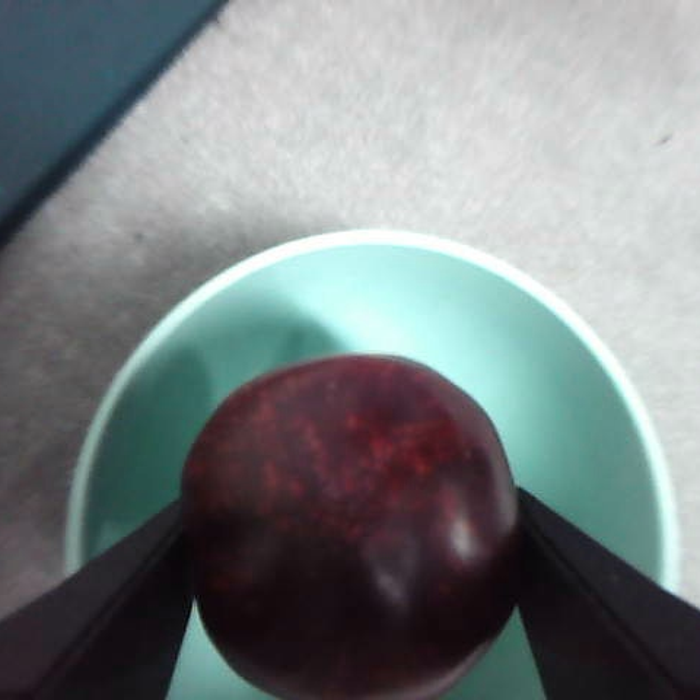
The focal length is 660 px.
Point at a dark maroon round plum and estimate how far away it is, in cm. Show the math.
Location: (350, 499)
Edge pixels: (188, 527), (515, 527)
Apparent span = 515 - 188 = 327 px
Physical span ≈ 5.1 cm
Distance from the camera = focal length · physical span / apparent span = 660 · 5.1 / 327 = 10.3 cm
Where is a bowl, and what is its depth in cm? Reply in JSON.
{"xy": [428, 299], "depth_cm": 17.0}
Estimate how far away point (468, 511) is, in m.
0.099
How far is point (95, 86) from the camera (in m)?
0.203
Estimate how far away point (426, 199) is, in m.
0.214
